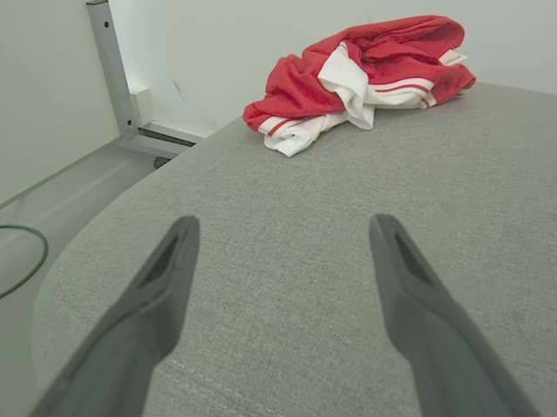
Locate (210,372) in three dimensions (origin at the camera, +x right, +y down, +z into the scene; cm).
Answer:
(-3.5, 8.7, 22.2)

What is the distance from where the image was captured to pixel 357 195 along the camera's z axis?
313 millimetres

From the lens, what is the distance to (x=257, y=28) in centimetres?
82.5

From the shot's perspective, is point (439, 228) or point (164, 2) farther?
point (164, 2)

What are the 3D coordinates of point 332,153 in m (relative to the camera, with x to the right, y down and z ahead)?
(0.048, -0.047, 0.364)

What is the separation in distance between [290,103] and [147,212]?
0.538 ft

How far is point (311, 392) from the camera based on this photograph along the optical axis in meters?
0.207

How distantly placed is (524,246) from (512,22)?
508mm

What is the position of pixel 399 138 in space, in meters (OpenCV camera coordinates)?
(0.108, -0.061, 0.376)

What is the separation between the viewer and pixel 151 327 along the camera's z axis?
7.8 centimetres

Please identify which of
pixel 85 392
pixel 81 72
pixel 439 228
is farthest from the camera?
pixel 81 72

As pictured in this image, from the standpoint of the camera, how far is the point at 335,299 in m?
0.247

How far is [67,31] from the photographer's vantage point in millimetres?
828

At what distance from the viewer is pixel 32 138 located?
803 mm

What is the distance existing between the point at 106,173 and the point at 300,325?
2.937 feet

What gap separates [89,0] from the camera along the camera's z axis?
0.861m

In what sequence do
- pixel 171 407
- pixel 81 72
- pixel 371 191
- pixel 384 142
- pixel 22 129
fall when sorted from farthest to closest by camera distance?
pixel 81 72 > pixel 22 129 > pixel 384 142 > pixel 371 191 > pixel 171 407

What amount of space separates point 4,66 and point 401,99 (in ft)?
2.270

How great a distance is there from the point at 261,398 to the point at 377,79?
1.086 feet

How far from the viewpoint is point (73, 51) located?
84.9cm

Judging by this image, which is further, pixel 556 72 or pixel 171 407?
pixel 556 72

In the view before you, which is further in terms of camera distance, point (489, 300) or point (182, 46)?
point (182, 46)

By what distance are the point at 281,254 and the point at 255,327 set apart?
0.180ft
